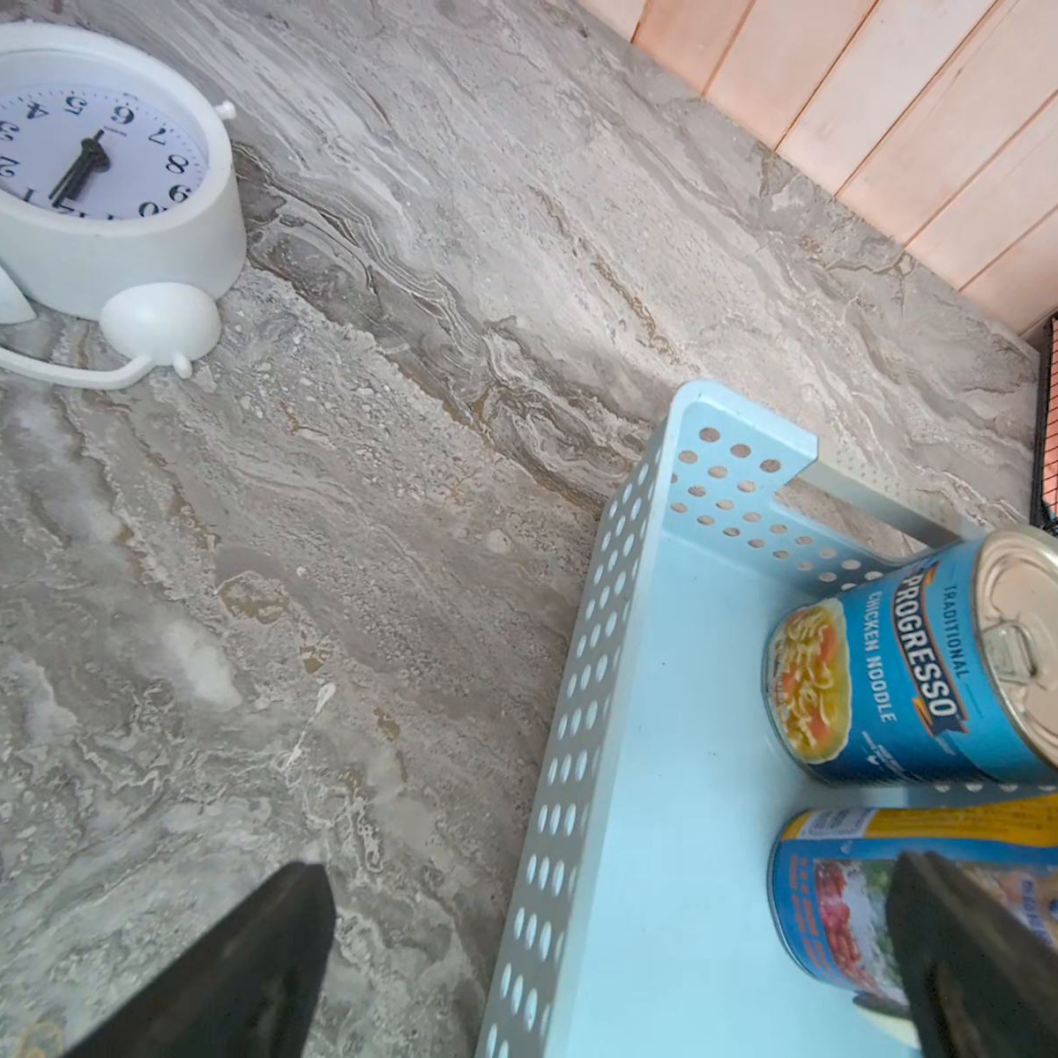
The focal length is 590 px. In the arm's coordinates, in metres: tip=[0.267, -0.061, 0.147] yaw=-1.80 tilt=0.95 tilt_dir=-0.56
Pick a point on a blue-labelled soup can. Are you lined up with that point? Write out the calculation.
Blue-labelled soup can: at (957, 670)
Spot straight below the gripper: (454, 840)
Error right in the image ≈ 0.140 m
Error up in the image ≈ 0.048 m
Image right, in the arm's axes = (cos(yaw), sin(yaw)) = (cos(-1.80), sin(-1.80)) = (-0.227, -0.974)
Image up, in the arm's axes = (-sin(yaw), cos(yaw)) = (0.974, -0.227)
Move = error right · image right + error up · image up = 0.140 · (-0.227, -0.974) + 0.048 · (0.974, -0.227) = (0.015, -0.147) m
New position = tip + move = (0.267, -0.061) + (0.015, -0.147) = (0.282, -0.208) m
Distance to move = √(0.015² + (-0.147)²) = 0.148 m
Lined up (within 0.02 m)? 0.148 ≥ 0.02, so no
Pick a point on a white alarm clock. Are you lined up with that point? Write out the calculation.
White alarm clock: at (76, 145)
Spot straight below the gripper: (454, 840)
Error right in the image ≈ -0.158 m
Error up in the image ≈ 0.210 m
Image right, in the arm's axes = (cos(yaw), sin(yaw)) = (cos(-1.80), sin(-1.80)) = (-0.227, -0.974)
Image up, in the arm's axes = (-sin(yaw), cos(yaw)) = (0.974, -0.227)
Move = error right · image right + error up · image up = -0.158 · (-0.227, -0.974) + 0.210 · (0.974, -0.227) = (0.240, 0.106) m
New position = tip + move = (0.267, -0.061) + (0.240, 0.106) = (0.507, 0.045) m
Distance to move = √(0.240² + 0.106²) = 0.262 m
Lined up (within 0.02 m)? 0.262 ≥ 0.02, so no
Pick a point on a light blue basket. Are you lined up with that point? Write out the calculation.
Light blue basket: at (640, 957)
Spot straight below the gripper: (454, 840)
Error right in the image ≈ 0.071 m
Error up in the image ≈ -0.037 m
Image right, in the arm's axes = (cos(yaw), sin(yaw)) = (cos(-1.80), sin(-1.80)) = (-0.227, -0.974)
Image up, in the arm's axes = (-sin(yaw), cos(yaw)) = (0.974, -0.227)
Move = error right · image right + error up · image up = 0.071 · (-0.227, -0.974) + (-0.037) · (0.974, -0.227) = (-0.052, -0.061) m
New position = tip + move = (0.267, -0.061) + (-0.052, -0.061) = (0.215, -0.122) m
Distance to move = √((-0.052)² + (-0.061)²) = 0.080 m
Lined up (within 0.02 m)? 0.080 ≥ 0.02, so no
